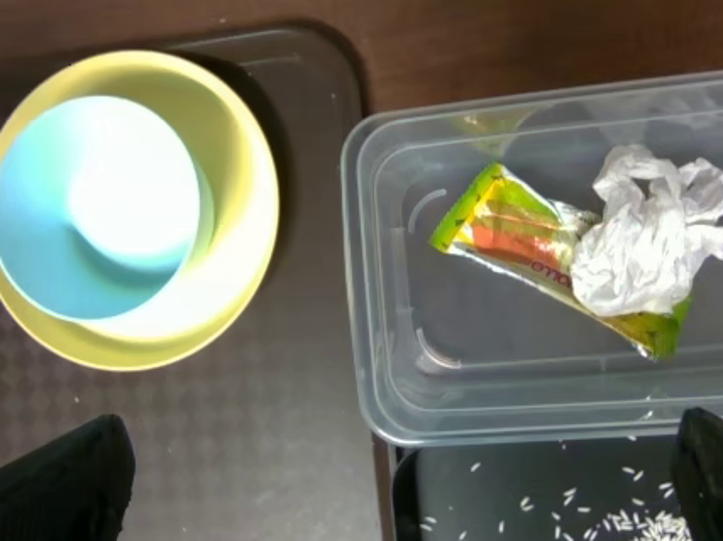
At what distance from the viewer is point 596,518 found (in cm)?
29.0

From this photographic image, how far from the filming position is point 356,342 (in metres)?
0.222

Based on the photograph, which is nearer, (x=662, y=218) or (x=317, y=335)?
(x=662, y=218)

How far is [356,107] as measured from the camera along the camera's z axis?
1.042ft

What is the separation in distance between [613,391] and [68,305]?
0.297 m

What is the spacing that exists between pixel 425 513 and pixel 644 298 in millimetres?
164

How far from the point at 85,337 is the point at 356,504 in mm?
190

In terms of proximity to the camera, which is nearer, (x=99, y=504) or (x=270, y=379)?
(x=99, y=504)

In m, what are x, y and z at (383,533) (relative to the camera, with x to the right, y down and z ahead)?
(0.013, 0.147, 0.308)

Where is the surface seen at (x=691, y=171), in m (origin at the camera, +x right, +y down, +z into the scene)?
(0.165, -0.049, 0.263)

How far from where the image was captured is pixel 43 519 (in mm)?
78

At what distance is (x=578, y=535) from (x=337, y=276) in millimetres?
193

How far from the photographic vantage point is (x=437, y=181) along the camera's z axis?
30.5 cm

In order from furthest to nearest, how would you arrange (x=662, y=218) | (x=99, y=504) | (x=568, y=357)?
(x=568, y=357) > (x=662, y=218) > (x=99, y=504)

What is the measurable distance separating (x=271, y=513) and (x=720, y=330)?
270mm

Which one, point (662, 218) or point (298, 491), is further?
point (298, 491)

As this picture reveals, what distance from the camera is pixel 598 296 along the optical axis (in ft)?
0.857

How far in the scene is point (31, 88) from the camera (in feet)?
1.170

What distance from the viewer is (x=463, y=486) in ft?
0.986

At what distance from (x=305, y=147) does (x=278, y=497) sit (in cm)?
20.5

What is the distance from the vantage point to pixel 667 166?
0.828 feet

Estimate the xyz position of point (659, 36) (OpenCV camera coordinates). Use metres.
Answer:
(0.166, -0.131, 0.292)

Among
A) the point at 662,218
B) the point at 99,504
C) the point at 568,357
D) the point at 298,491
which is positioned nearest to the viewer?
the point at 99,504
